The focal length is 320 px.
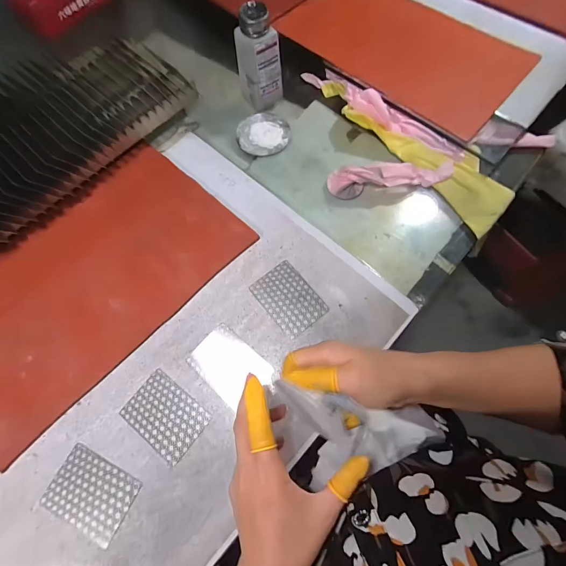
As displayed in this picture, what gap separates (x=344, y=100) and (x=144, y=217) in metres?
0.365

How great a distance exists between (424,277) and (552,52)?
17.17 inches

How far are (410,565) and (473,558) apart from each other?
0.120 ft

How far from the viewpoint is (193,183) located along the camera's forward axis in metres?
0.466

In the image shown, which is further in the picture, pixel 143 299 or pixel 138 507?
pixel 143 299

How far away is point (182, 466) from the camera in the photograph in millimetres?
340

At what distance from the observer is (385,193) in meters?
0.462

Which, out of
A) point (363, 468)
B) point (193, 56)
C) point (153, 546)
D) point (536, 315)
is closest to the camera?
point (363, 468)

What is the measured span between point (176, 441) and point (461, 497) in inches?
10.79

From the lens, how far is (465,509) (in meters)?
0.195

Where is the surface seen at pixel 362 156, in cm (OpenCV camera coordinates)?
(12.1, -19.2, 48.5)

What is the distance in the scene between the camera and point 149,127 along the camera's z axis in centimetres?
47.9

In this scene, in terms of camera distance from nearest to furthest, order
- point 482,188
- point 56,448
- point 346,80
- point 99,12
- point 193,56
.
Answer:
point 56,448
point 482,188
point 346,80
point 193,56
point 99,12

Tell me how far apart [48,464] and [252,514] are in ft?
0.845

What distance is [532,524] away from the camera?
17.5 centimetres

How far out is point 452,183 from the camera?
44.5cm

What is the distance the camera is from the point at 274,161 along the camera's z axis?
48.3 centimetres

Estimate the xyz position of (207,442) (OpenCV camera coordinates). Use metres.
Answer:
(-0.081, 0.173, 0.346)

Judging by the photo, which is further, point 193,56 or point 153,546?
point 193,56

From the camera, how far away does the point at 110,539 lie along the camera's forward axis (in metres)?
0.318

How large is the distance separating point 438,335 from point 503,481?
1.129 m

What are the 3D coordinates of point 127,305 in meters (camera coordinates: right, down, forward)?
(-0.194, 0.029, 0.398)

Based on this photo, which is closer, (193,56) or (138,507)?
(138,507)
